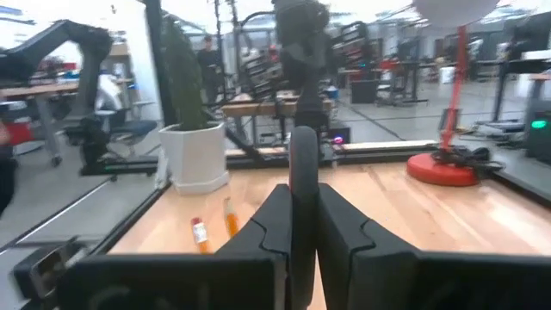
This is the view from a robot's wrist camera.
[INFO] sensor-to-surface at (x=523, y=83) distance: 3.85 m
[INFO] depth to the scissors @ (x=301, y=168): 0.10 m
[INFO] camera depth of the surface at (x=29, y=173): 3.71 m
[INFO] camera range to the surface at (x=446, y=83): 5.10 m
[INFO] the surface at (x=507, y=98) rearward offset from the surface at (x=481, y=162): 3.45 m
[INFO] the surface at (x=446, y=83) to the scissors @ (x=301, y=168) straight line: 6.04 m
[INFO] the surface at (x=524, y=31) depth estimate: 3.41 m
